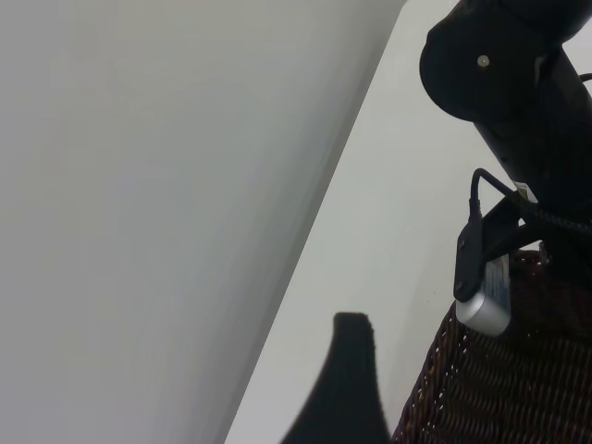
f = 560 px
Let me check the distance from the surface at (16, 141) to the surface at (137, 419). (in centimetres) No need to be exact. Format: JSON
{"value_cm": 33}
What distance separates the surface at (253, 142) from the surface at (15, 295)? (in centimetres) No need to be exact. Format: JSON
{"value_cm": 33}
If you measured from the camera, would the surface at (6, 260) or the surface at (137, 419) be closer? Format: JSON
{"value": "surface at (6, 260)"}
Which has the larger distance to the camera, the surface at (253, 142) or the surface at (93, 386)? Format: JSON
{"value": "surface at (253, 142)"}
